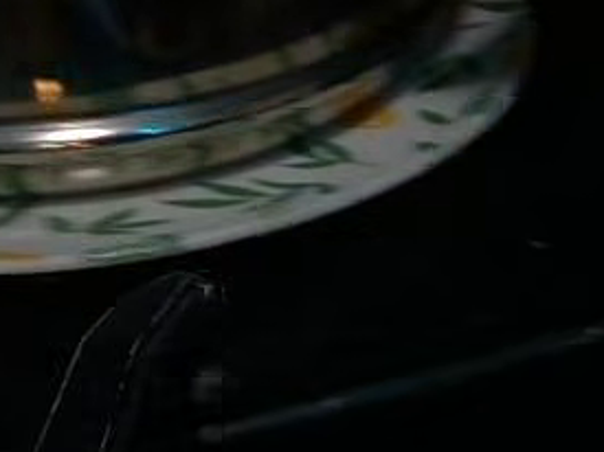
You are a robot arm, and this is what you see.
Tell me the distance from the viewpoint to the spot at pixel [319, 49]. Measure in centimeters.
The camera is 18.1 cm from the spot at pixel [319, 49].
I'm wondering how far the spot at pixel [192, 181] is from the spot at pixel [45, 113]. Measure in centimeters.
Roughly 3.0 cm.
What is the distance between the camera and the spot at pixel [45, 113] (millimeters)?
I'd say 168 mm.
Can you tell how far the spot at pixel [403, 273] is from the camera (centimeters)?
Roughly 17.1 cm.
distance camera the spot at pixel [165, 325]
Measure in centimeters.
About 9.1 cm.
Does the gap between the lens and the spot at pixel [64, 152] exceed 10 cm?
Yes
